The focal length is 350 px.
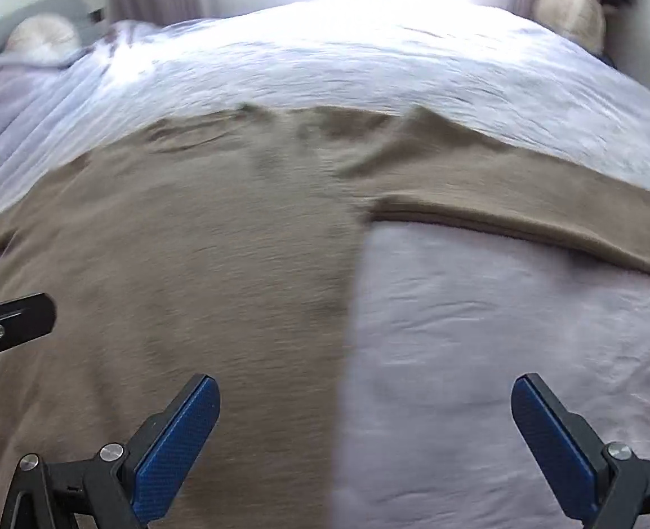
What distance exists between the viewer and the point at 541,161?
0.24 meters

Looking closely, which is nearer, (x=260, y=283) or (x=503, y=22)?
(x=260, y=283)

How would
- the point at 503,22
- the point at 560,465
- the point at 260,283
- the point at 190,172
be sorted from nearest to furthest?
the point at 560,465 < the point at 260,283 < the point at 190,172 < the point at 503,22

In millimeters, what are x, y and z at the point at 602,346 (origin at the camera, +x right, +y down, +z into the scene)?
(137, 40, 128)

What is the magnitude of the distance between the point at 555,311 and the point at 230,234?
205 mm

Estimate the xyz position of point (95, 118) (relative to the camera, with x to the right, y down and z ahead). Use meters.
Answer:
(-0.457, -0.285, 0.525)

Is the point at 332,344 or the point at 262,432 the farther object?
the point at 332,344

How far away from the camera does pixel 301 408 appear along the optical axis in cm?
14.2

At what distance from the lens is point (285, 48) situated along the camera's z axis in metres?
0.58

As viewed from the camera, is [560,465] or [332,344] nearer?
[560,465]

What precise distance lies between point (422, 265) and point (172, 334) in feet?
0.48

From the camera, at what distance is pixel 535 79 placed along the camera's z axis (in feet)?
1.23

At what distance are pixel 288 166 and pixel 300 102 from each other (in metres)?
0.14

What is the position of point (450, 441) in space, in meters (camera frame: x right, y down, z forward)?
(0.051, 0.074, 0.124)

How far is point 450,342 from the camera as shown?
154 millimetres

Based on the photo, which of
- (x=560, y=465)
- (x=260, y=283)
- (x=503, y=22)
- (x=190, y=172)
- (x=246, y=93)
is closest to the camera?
(x=560, y=465)

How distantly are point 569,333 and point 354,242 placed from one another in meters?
0.13

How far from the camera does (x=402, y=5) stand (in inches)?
34.59

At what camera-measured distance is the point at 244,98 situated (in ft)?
1.33

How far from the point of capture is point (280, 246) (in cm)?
21.3

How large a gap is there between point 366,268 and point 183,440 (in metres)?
0.14

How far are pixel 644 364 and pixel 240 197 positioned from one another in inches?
11.27

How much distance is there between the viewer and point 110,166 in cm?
34.3
